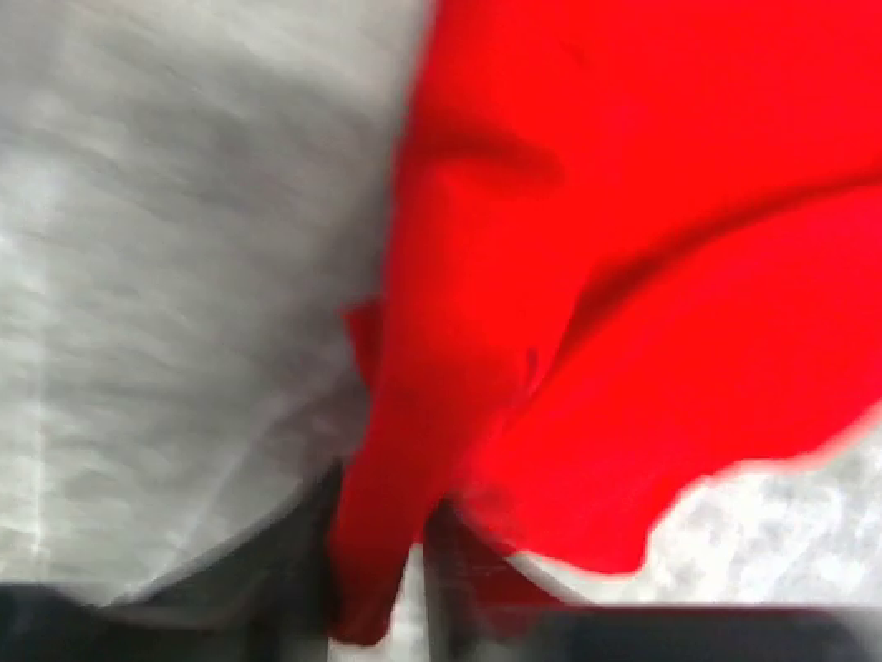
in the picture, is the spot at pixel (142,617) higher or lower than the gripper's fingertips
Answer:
lower
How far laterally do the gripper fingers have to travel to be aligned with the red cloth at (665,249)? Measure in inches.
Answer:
right 3.3
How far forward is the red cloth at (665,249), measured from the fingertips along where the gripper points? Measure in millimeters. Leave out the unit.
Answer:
83
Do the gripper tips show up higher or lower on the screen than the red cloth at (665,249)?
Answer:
lower
